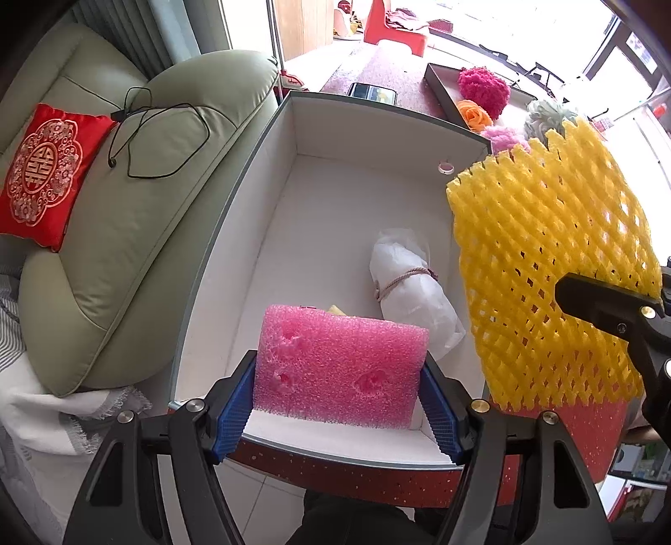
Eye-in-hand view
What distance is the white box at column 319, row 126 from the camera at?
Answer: 22.5 cm
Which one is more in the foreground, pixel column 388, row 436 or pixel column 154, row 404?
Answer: Pixel column 388, row 436
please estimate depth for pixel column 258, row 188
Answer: 19.6 cm
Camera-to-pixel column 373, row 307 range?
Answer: 23.6 cm
